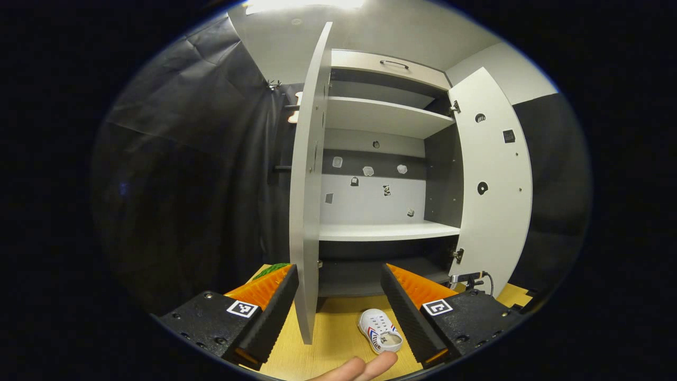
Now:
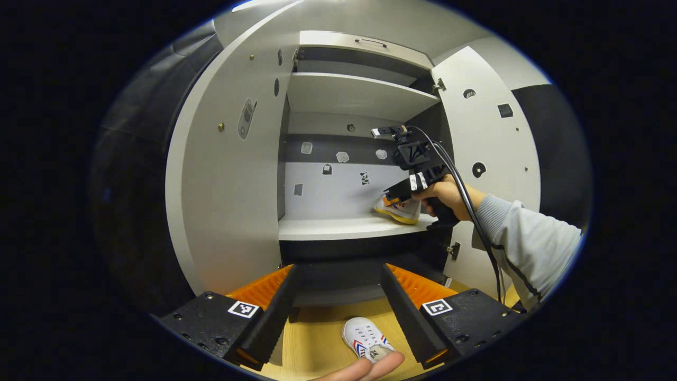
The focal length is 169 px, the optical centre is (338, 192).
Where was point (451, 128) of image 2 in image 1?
[463, 149]
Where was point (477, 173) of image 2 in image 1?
[481, 191]
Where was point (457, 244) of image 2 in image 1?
[461, 250]
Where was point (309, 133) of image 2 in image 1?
[340, 148]
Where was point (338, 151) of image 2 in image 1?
[365, 165]
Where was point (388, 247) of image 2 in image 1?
[403, 250]
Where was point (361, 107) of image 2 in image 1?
[386, 127]
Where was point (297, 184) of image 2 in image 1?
[328, 193]
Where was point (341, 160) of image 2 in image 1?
[367, 174]
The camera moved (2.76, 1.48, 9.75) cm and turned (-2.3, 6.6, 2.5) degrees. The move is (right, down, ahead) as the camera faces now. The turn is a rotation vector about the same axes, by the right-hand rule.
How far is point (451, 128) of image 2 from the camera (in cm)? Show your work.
Same point in image 1: (463, 149)
Lens distortion: too large to triangulate
Estimated depth ≈ 39.1 cm
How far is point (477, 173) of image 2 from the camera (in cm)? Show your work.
Same point in image 1: (481, 191)
Lens distortion: too large to triangulate
Estimated depth ≈ 31.2 cm
